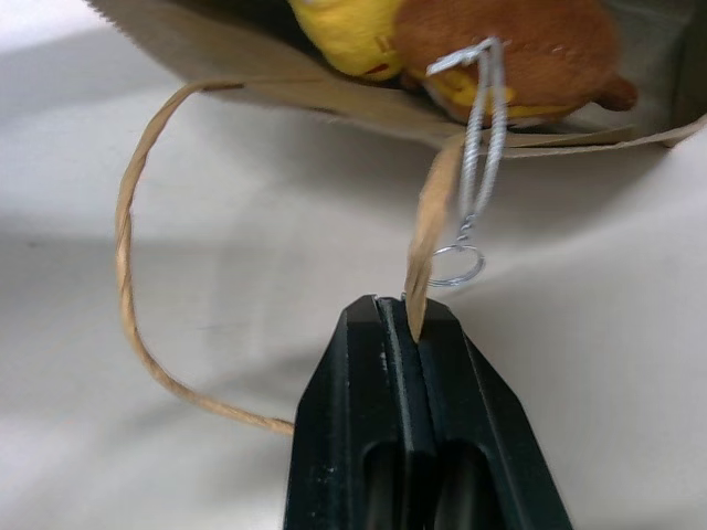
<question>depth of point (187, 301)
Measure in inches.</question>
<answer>6.0</answer>
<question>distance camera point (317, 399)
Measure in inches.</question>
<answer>2.5</answer>
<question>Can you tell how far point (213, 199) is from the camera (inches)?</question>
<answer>6.9</answer>
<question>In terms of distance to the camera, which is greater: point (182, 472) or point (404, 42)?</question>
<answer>point (404, 42)</answer>
